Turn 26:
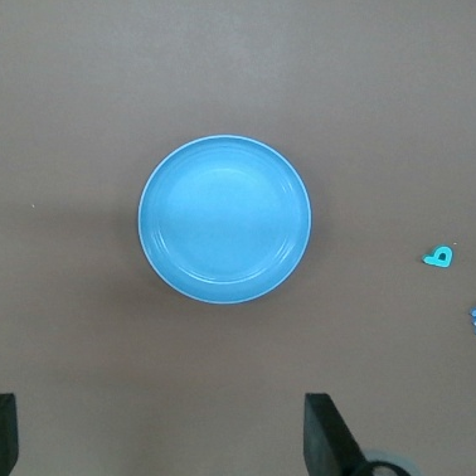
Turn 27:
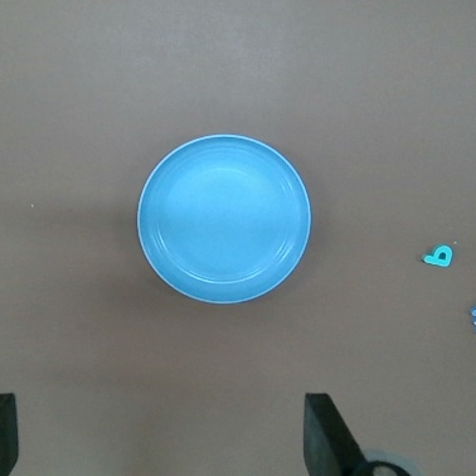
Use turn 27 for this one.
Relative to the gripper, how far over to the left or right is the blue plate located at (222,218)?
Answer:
0.044 meters to the right.
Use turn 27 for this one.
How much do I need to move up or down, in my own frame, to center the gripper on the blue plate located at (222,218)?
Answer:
0.028 meters up.
